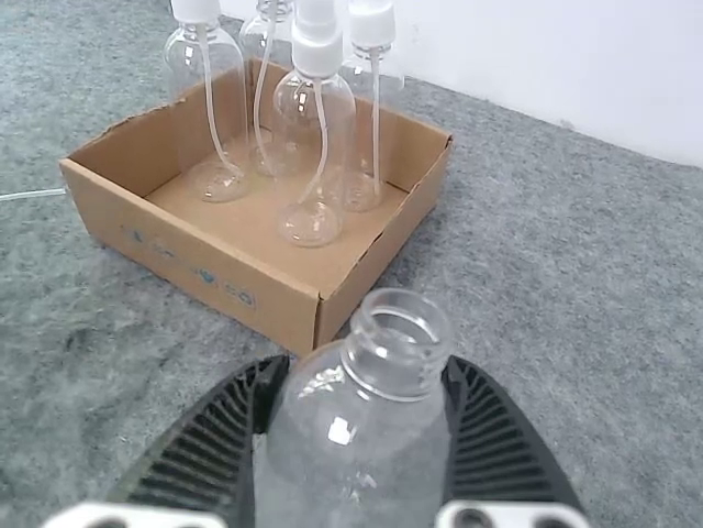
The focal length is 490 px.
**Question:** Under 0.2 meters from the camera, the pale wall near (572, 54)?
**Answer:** No.

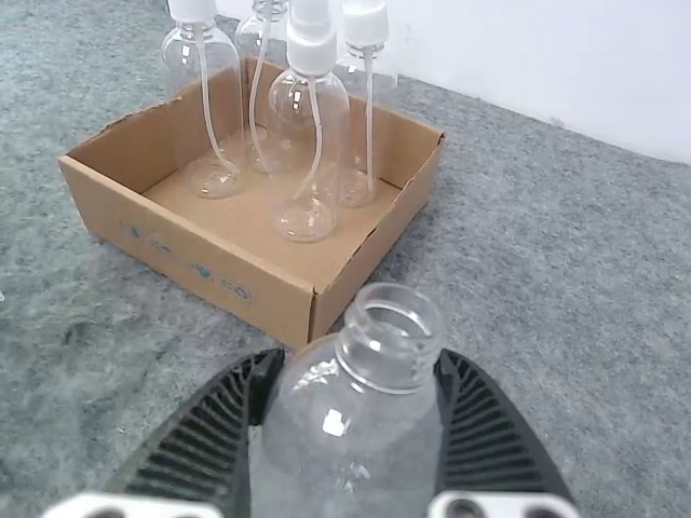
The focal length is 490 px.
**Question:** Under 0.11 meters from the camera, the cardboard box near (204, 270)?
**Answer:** No.

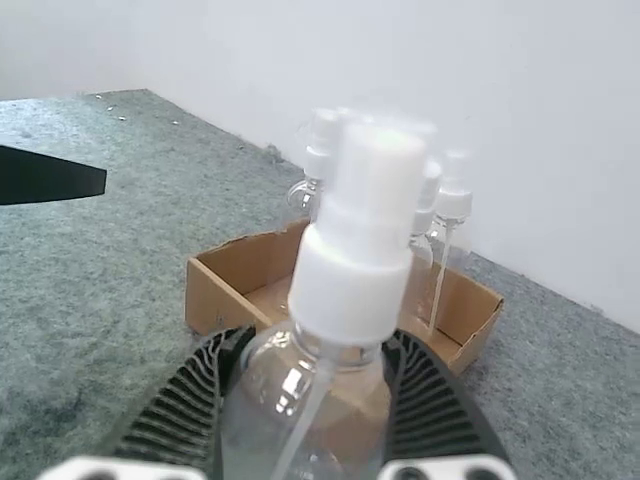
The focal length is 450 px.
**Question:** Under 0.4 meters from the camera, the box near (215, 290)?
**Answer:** Yes.

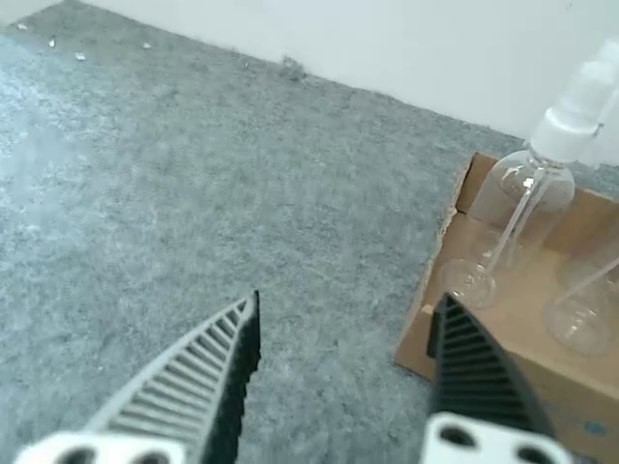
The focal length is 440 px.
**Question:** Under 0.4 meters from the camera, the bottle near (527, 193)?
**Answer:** Yes.

